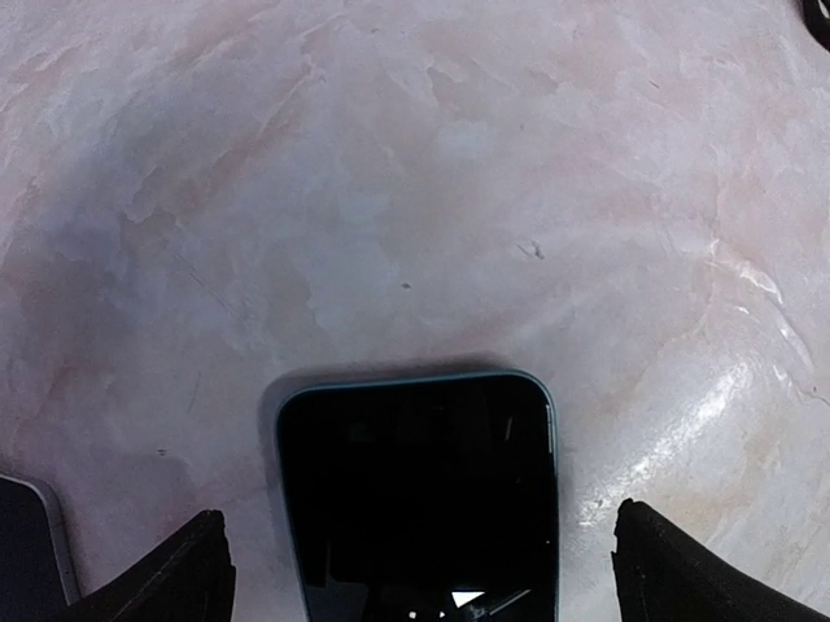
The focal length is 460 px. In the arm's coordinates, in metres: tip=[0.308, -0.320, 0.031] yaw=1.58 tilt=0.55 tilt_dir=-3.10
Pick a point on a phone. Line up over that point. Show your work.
Phone: pixel (419, 482)
Going straight down, the gripper lands at: (423, 507)
Offset right in the image ≈ -0.001 m
Offset up in the image ≈ 0.007 m
Image right, in the arm's axes = (cos(yaw), sin(yaw)) = (cos(1.58), sin(1.58)) = (-0.009, 1.000)
Image up, in the arm's axes = (-sin(yaw), cos(yaw)) = (-1.000, -0.009)
Move = offset right × image right + offset up × image up = -0.001 × (-0.009, 1.000) + 0.007 × (-1.000, -0.009) = (-0.007, -0.001) m
New position = tip + move = (0.308, -0.320) + (-0.007, -0.001) = (0.301, -0.321) m
Length of the move = √((-0.007)² + (-0.001)²) = 0.007 m
Lined up before the move (within 0.02 m)? 0.007 < 0.02, so yes
